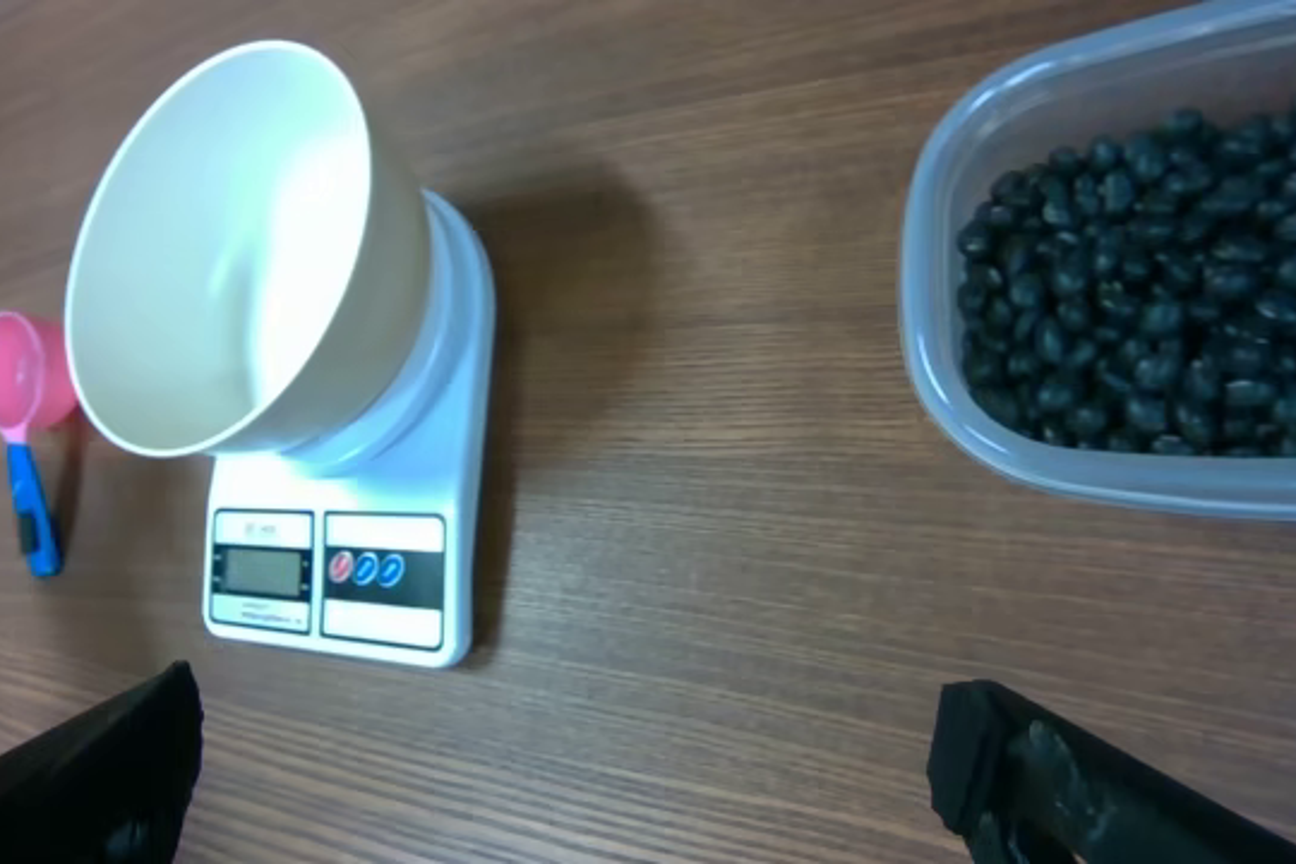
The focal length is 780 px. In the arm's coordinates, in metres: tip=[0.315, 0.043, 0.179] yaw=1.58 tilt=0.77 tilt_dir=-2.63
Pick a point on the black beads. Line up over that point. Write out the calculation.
Black beads: at (1165, 286)
Where the gripper would land: (819, 653)
Offset right in the image: about 0.098 m
Offset up in the image: about 0.092 m
Image right, in the arm's axes = (cos(yaw), sin(yaw)) = (cos(1.58), sin(1.58)) = (-0.009, 1.000)
Image up, in the arm's axes = (-sin(yaw), cos(yaw)) = (-1.000, -0.009)
Move = offset right * image right + offset up * image up = 0.098 * (-0.009, 1.000) + 0.092 * (-1.000, -0.009) = (-0.093, 0.097) m
Target = tip + move = (0.315, 0.043) + (-0.093, 0.097) = (0.222, 0.140) m
Length of the move = sqrt((-0.093)^2 + 0.097^2) = 0.134 m
Lined up before the move (within 0.02 m)? 0.134 >= 0.02, so no
